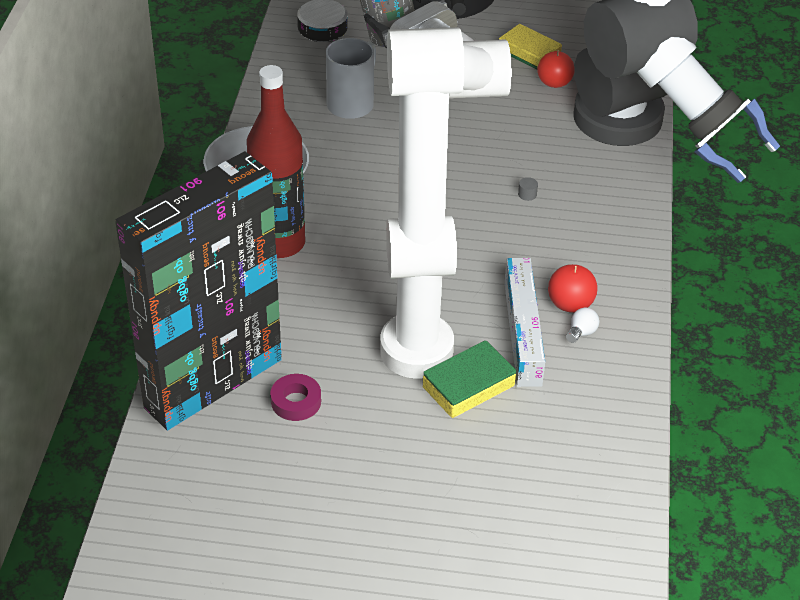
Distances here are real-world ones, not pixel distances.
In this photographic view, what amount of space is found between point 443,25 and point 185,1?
1.84 metres

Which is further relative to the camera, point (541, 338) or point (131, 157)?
point (131, 157)

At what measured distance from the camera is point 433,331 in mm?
1986

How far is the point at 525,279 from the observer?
6.821 feet

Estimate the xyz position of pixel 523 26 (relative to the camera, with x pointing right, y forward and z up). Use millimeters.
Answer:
(208, 2549, 462)

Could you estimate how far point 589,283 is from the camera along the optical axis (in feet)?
6.79

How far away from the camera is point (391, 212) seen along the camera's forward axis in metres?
2.25

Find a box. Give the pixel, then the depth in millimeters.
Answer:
(524, 323), 2019 millimeters

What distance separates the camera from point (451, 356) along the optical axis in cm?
202.5

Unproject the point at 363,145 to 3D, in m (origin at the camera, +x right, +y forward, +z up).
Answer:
(-0.057, 2.357, 0.241)

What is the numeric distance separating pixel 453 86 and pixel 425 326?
37.0 cm

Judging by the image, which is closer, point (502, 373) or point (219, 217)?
point (219, 217)

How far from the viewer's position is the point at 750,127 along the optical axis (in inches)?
136.65

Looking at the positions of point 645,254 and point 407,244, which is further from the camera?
point 645,254

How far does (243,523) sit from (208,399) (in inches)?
7.81

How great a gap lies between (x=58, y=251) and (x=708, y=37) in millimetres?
1799

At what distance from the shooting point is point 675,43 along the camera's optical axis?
2.07 metres

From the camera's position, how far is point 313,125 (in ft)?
7.84
